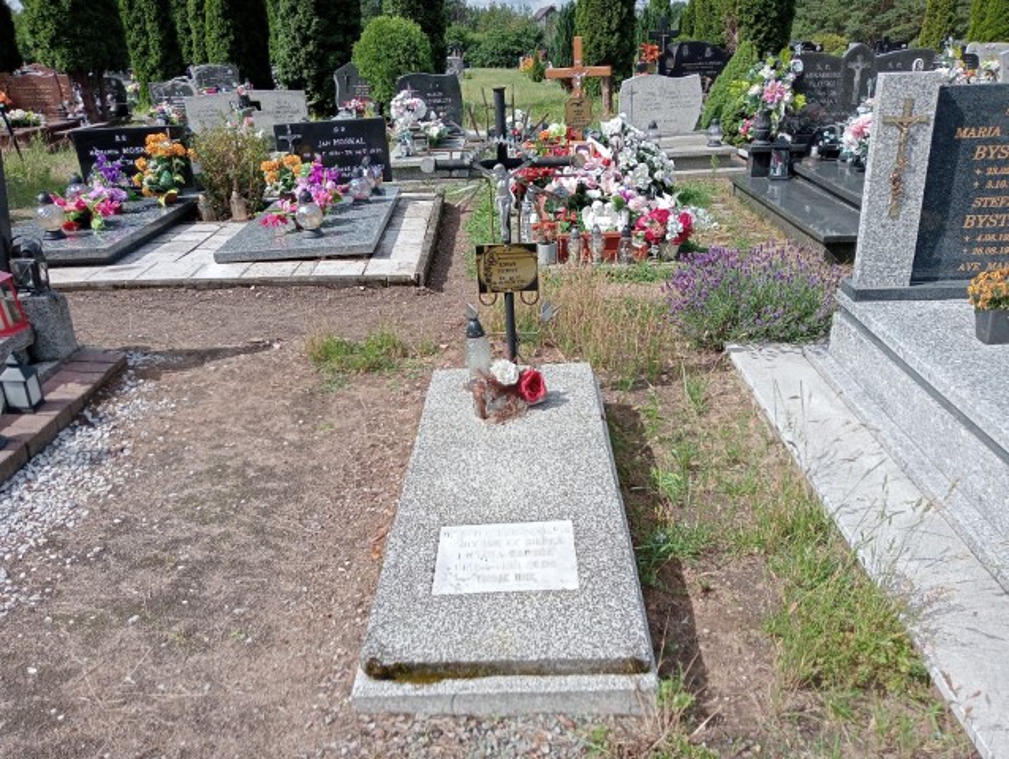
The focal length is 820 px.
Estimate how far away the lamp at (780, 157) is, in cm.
637.7
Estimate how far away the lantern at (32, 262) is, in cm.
374.1
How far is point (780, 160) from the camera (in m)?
6.309
